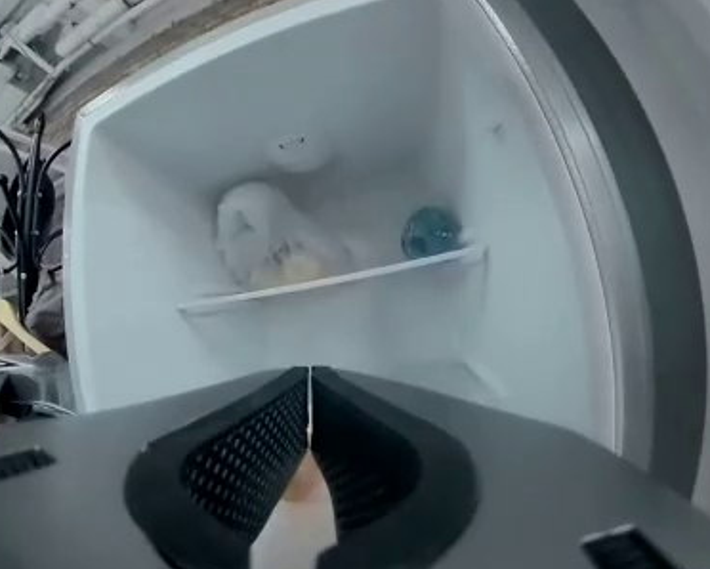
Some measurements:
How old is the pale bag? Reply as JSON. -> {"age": null, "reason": "can't tell from the photo"}
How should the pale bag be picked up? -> Grip the gathered plastic gently and lift it slowly so it doesn't tear.
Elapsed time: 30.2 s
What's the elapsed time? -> The elapsed time is 30.2 s.
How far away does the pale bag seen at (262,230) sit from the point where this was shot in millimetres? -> 451 millimetres
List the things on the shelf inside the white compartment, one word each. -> Bag, ball
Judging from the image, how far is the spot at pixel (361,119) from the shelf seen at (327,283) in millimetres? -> 230 millimetres
